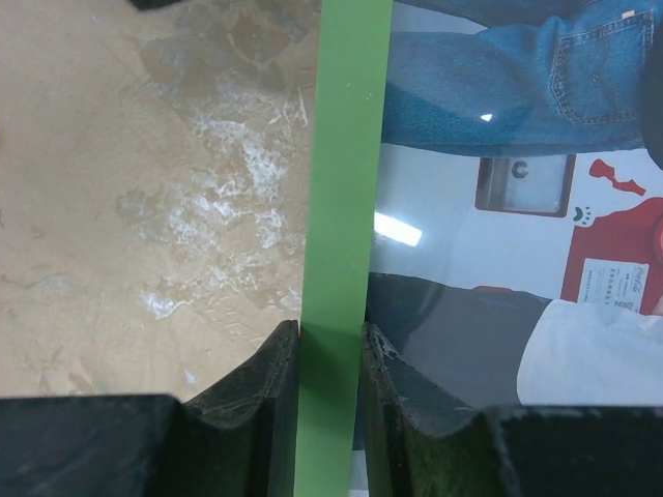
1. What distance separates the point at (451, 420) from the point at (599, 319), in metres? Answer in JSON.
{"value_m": 0.19}
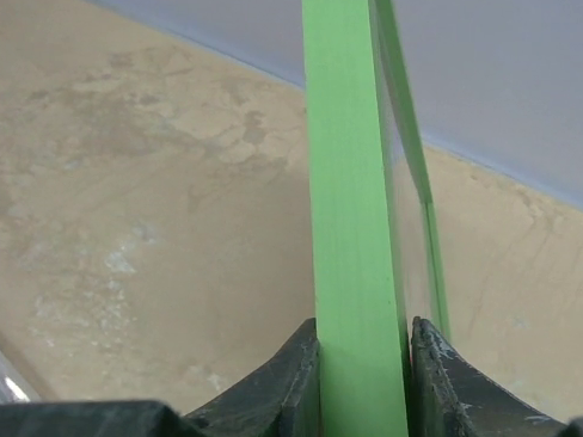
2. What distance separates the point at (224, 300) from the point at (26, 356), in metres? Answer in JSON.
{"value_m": 0.18}
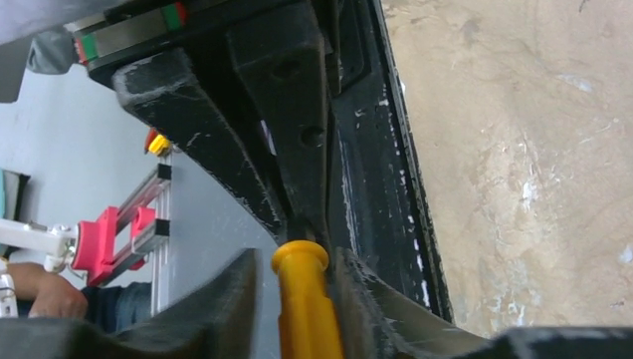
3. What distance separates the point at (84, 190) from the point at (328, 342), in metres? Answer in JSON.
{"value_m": 2.42}
